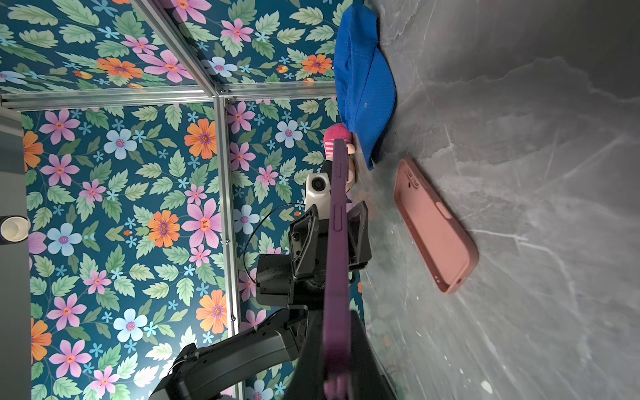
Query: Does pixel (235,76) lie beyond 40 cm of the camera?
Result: yep
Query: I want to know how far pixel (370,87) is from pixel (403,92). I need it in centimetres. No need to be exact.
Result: 7 cm
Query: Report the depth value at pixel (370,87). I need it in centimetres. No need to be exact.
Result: 35 cm
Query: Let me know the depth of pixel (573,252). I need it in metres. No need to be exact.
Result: 0.12 m
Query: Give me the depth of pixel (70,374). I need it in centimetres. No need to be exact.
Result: 65 cm
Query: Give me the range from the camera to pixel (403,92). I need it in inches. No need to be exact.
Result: 12 in
